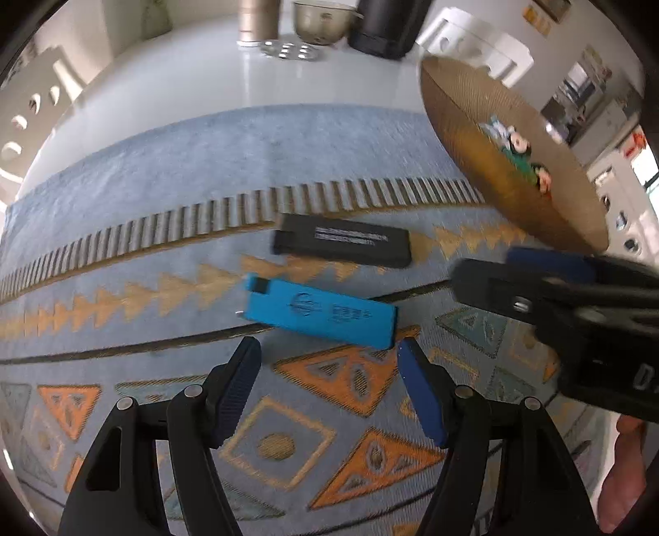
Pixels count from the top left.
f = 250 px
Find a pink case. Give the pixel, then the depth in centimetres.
not visible
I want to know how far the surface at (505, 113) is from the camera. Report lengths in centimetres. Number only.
22.1
